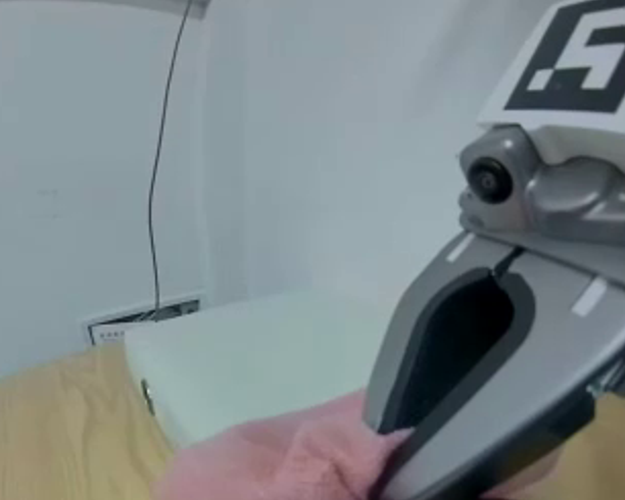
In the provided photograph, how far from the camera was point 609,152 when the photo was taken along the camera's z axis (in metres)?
0.076

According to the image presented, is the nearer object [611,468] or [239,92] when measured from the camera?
[611,468]

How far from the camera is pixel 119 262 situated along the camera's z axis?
0.723 m

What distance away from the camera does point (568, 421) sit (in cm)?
6.9

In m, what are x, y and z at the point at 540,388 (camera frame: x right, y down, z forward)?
(0.071, 0.040, 0.072)

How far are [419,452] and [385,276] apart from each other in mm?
425

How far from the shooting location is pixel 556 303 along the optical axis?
85 millimetres

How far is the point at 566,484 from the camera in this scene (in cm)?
11.8

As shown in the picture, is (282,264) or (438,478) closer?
(438,478)

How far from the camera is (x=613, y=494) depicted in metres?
0.099

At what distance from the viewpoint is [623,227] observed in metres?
0.072

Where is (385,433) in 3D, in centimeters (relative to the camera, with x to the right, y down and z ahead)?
(2.6, 6.8, 9.9)

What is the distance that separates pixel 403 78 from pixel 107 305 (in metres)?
0.765

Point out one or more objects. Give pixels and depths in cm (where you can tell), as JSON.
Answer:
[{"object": "cloth", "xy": [266, 468]}, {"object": "board", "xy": [266, 362], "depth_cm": 21.3}]

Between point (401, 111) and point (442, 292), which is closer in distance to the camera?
point (442, 292)

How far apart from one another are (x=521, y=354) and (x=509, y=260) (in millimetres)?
42

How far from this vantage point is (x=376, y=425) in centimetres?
10.4

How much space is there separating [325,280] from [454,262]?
0.496m
